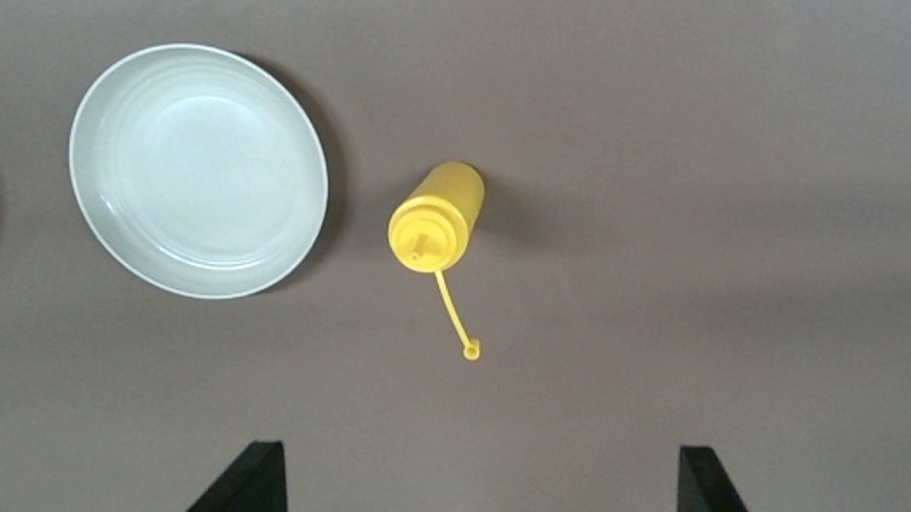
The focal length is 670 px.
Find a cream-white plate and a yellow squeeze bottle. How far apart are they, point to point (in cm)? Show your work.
Cream-white plate: pixel (198, 165), depth ~ 52.9 cm
Yellow squeeze bottle: pixel (432, 221), depth ~ 39.0 cm
Offset across the image ~ 21.1 cm
Depth offset = 52.9 - 39.0 = 13.9 cm
Distance = sqrt(offset across the image**2 + depth offset**2) = sqrt(21.1**2 + 13.9**2) = 25.3 cm
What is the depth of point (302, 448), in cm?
60.0
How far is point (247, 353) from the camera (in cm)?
57.7
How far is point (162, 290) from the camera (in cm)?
56.4
